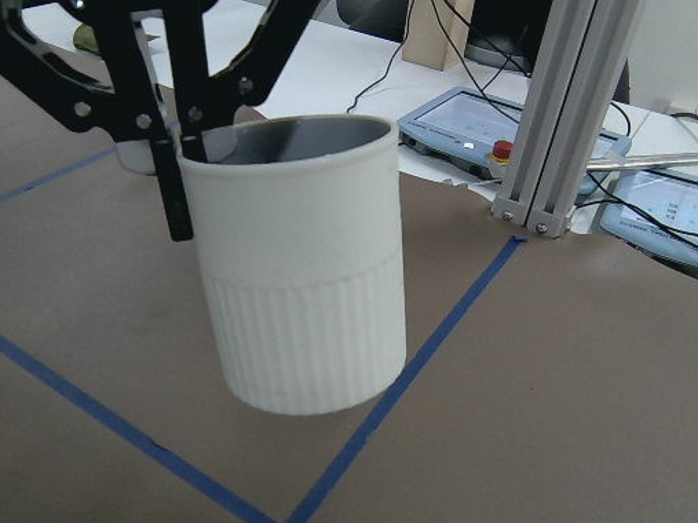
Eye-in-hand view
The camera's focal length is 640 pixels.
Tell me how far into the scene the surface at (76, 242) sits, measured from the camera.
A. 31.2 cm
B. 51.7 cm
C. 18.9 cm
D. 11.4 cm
B.

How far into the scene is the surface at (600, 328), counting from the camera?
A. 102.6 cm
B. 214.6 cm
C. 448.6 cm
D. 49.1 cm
D.

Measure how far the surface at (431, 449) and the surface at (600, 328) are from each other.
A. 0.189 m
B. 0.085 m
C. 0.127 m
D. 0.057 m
A.

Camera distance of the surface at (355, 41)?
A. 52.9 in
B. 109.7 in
A.

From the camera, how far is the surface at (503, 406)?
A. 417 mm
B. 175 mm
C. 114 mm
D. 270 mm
A.

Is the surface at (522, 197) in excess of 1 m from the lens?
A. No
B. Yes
A.

